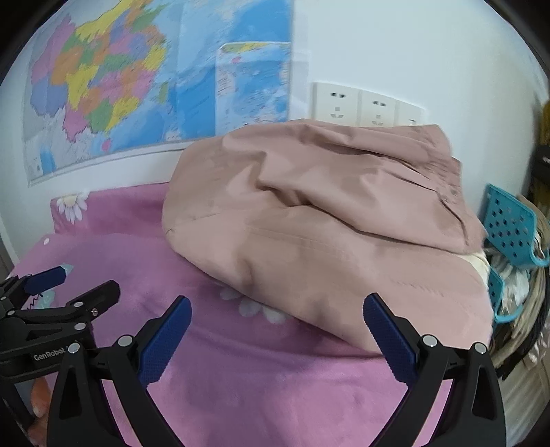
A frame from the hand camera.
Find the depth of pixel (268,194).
245 mm
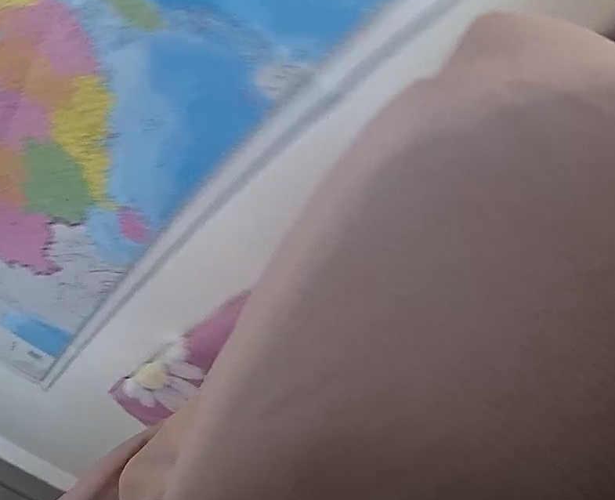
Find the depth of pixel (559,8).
190 mm
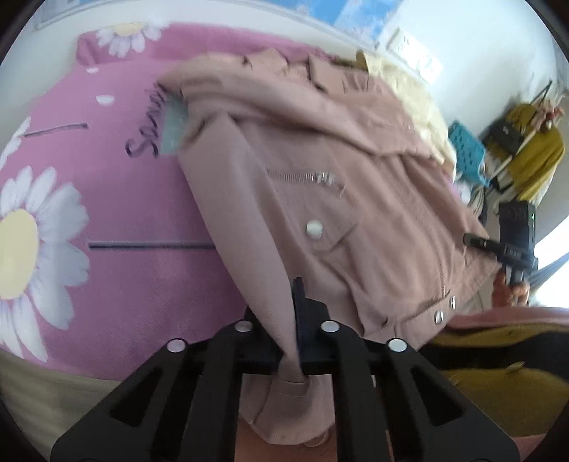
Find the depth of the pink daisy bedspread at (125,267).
107 mm
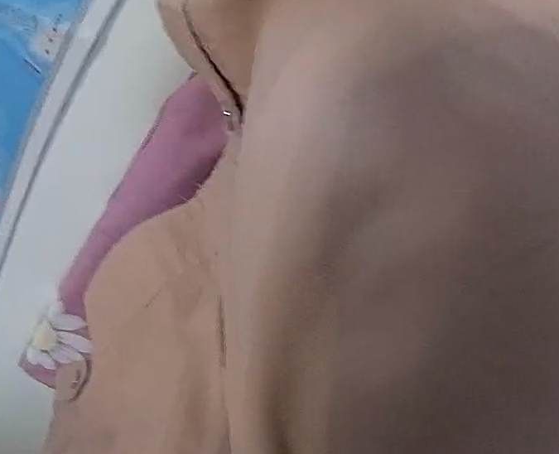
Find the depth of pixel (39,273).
484 mm
